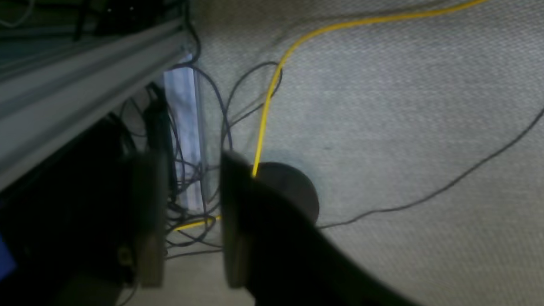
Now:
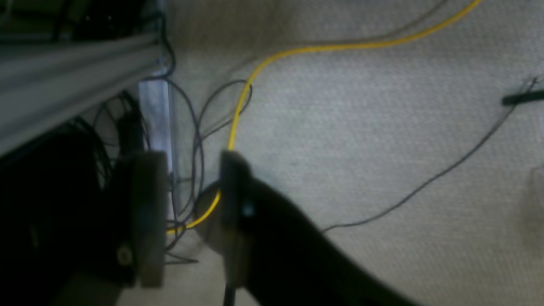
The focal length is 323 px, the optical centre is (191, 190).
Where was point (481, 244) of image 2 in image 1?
[538, 228]
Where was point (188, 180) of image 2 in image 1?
[216, 168]
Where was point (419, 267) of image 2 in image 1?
[465, 253]
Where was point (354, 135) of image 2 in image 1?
[396, 115]
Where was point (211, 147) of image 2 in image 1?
[240, 134]
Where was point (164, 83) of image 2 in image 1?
[190, 70]
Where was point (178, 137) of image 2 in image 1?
[205, 125]
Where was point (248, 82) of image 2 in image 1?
[279, 64]
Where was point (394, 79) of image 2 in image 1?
[442, 51]
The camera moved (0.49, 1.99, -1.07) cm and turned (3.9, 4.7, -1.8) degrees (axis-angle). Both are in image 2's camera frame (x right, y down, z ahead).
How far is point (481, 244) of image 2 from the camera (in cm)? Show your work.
Match in image 1: (538, 228)
Lens distortion: too large to triangulate
Depth ≈ 56.2 cm
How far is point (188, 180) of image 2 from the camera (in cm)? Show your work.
Match in image 1: (216, 168)
Lens distortion: small
With the camera's turn undone = (216, 168) rotated by (-3.9, -4.7, 1.8) degrees = (190, 190)
Disparity in y = 190 − 180 = 10 px
Pixels from centre = 190 − 190 = 0 px
Depth = (focal length × move down − pixels from centre × move ahead) ÷ disparity = (323 × 1.99 − 0 × (-1.07)) ÷ 10 = (642.77 − 0) ÷ 10 = 642.77 ÷ 10 = 64.3 cm
